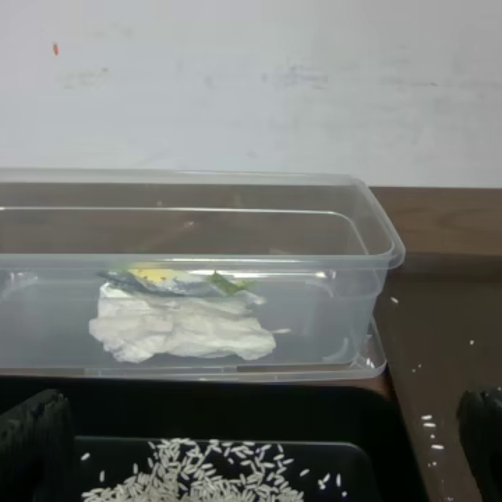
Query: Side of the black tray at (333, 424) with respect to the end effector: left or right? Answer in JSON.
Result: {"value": "right"}
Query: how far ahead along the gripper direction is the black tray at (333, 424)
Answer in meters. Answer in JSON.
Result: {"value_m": 0.130}
